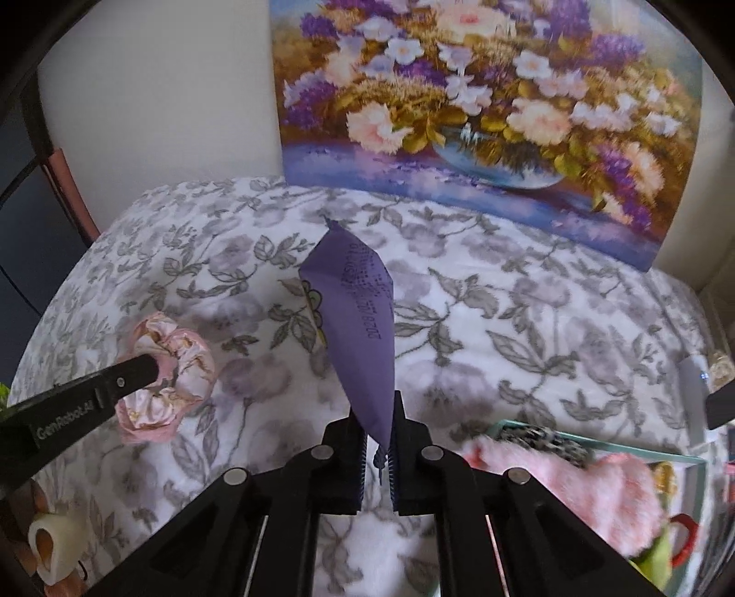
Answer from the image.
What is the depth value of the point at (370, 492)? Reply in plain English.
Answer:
The point at (370, 492) appears at a camera distance of 171 millimetres.
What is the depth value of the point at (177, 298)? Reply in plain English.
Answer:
The point at (177, 298) appears at a camera distance of 279 millimetres.
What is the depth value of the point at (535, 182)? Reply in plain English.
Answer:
The point at (535, 182) appears at a camera distance of 280 millimetres.
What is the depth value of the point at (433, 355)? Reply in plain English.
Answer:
The point at (433, 355) appears at a camera distance of 228 millimetres.
